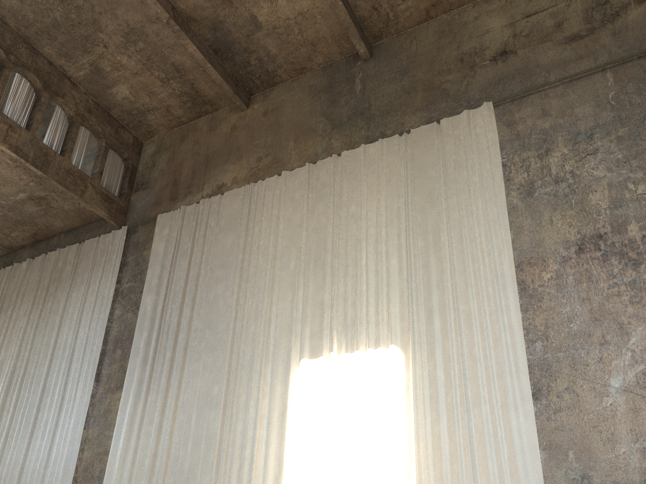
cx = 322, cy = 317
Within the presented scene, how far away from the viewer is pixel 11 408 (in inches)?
499

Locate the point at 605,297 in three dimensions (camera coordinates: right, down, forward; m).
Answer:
(3.82, -0.26, 7.48)

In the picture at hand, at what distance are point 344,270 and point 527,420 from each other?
13.1ft

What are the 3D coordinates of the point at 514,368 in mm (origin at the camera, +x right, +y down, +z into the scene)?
(2607, 701, 7548)

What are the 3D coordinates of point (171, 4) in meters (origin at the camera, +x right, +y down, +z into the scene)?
(-3.05, -6.31, 11.19)

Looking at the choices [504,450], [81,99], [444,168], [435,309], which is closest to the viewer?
[504,450]

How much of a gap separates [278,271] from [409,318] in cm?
295

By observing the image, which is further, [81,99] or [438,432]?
[81,99]

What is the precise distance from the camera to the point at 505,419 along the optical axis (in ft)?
24.0

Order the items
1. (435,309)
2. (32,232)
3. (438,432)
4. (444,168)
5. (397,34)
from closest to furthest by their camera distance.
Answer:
(438,432)
(435,309)
(444,168)
(397,34)
(32,232)

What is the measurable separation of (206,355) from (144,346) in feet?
5.76

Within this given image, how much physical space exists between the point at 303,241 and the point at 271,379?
8.92 ft

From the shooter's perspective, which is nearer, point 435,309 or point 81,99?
point 435,309

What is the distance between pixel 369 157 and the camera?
10401 millimetres

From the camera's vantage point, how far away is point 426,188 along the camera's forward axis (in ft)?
31.1

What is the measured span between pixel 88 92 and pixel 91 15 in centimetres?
223

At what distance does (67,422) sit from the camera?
37.8 feet

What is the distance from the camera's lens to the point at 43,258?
1460 cm

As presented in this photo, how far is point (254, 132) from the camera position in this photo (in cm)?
1269

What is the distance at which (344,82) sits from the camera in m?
11.9

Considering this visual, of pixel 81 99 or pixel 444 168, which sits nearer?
pixel 444 168

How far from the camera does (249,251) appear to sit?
10.9 m

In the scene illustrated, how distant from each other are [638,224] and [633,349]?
72.8 inches
